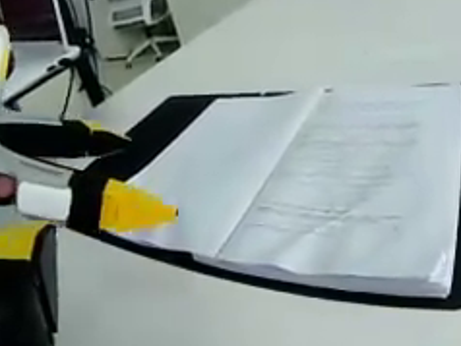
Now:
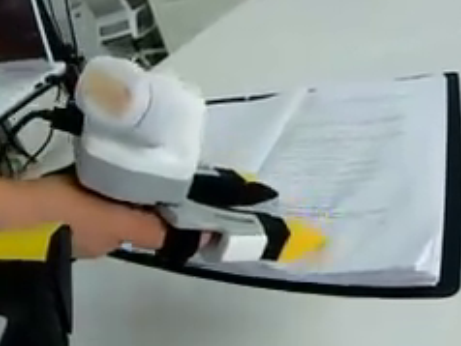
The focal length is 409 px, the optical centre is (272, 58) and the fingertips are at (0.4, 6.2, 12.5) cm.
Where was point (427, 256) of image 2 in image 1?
[440, 267]
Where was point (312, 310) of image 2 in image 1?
[322, 313]
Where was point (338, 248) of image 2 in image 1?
[350, 253]
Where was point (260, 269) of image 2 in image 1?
[269, 270]
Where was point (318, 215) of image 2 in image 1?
[331, 218]
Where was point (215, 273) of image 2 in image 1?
[223, 271]
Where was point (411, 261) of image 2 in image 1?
[424, 271]
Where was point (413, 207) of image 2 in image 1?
[428, 217]
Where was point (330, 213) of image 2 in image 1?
[343, 217]
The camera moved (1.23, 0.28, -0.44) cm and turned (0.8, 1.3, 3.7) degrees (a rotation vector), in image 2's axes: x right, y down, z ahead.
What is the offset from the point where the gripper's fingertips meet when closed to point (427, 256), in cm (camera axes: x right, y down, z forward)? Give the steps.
In image 1: (440, 267)
Lens distortion: too large to triangulate
Depth ≈ 24.1 cm
Right of the camera ≈ 10.5 cm
Down from the camera ≈ 13.5 cm
Offset = (right, down, depth) - fingertips = (10.5, 13.5, 24.1) - (0.4, 6.2, 12.5) = (10.1, 7.3, 11.6) cm
Between the fingers? no
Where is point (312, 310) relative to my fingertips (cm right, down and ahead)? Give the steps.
In image 1: (322, 313)
Lens distortion: too large to triangulate
Depth ≈ 24.7 cm
Right of the camera ≈ 2.8 cm
Down from the camera ≈ 17.7 cm
Offset = (right, down, depth) - fingertips = (2.8, 17.7, 24.7) - (0.4, 6.2, 12.5) = (2.4, 11.5, 12.2) cm
Between the fingers? no
